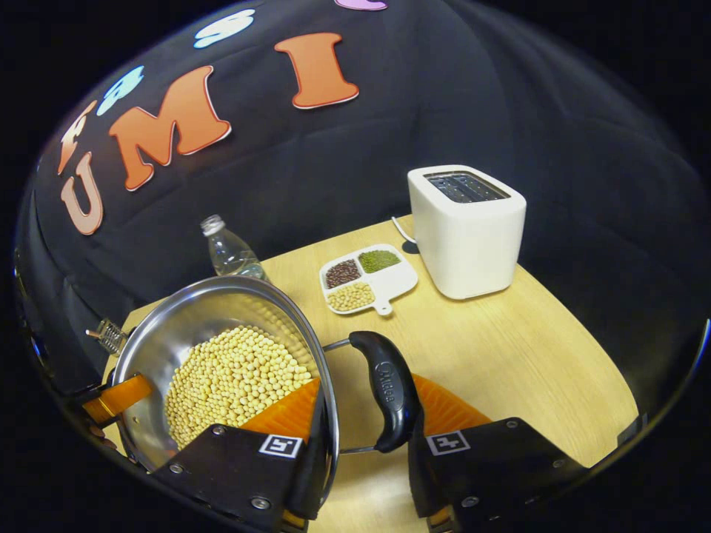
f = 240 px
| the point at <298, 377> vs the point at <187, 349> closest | The point at <298, 377>. |
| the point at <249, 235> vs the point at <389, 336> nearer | The point at <389, 336>. |
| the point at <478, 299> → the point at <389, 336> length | 5.5 in. |
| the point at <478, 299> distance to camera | 11.8 in. |
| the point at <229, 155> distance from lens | 17.1 in. |
